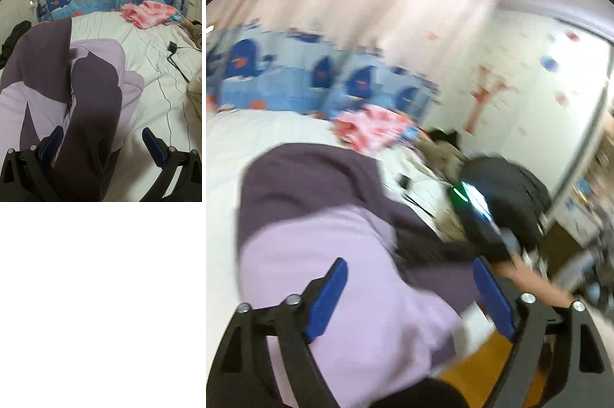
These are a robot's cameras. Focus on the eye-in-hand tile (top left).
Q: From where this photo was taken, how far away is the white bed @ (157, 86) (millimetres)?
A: Around 212 millimetres.
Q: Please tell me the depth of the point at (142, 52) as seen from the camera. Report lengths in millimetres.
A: Around 288 millimetres.
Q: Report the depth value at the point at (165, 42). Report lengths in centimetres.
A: Around 33.1 centimetres.
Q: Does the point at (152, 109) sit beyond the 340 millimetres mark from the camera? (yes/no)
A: No.
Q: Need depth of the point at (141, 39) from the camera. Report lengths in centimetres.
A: Around 35.7 centimetres.
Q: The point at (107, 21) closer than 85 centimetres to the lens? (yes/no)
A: Yes.
